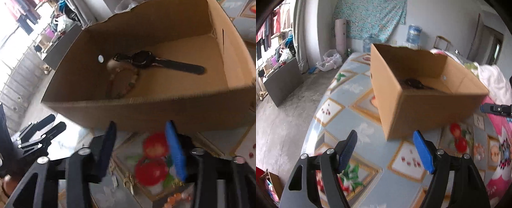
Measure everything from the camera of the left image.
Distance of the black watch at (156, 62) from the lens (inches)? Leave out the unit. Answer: 10.3
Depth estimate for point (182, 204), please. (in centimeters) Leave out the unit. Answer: 14.0
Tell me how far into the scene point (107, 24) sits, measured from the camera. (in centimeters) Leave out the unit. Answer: 27.5
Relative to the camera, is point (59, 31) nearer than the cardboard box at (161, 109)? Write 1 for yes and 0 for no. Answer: 0
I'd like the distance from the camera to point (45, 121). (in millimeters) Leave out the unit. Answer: 258
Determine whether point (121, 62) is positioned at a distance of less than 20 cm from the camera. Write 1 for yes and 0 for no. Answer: 0
